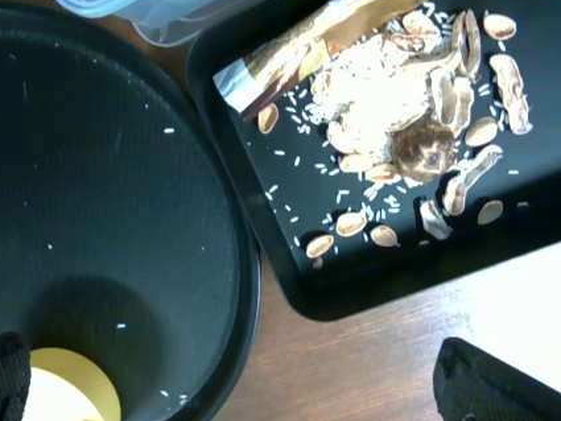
Ranking point 288,234 and the gold wrapper seen at 341,31 by depth, the farther comes out as point 288,234.
The black tray seen at 551,202 has a depth from the camera of 28 cm.
Point 149,223 sits 29 cm from the camera.
